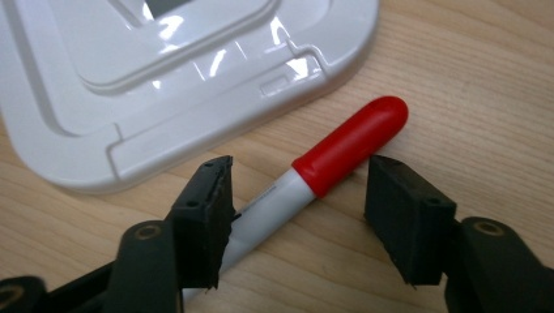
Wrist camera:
Prompt: From where this photo was taken, how far away is the red cap? Use a full sentence.
Response: The depth of the red cap is 0.104 metres.

Prompt: Do you know how wide the red cap is? Use a full sentence.
Response: To fit around the red cap, the fingers should spread 0.016 metres.

Prompt: What's your best estimate of how long the red cap is? Use a full sentence.
Response: The maximum extent of the red cap is roughly 0.048 metres.

Prompt: How far off is the red cap at (x=370, y=128) from the marker at (x=320, y=168)? Use a full sentence.
Response: The distance from the marker at (x=320, y=168) to the red cap at (x=370, y=128) is 0.024 metres.

Prompt: please estimate depth for the marker
Use a full sentence.
Response: Relative to the camera, the marker sits at a depth of 0.101 metres.

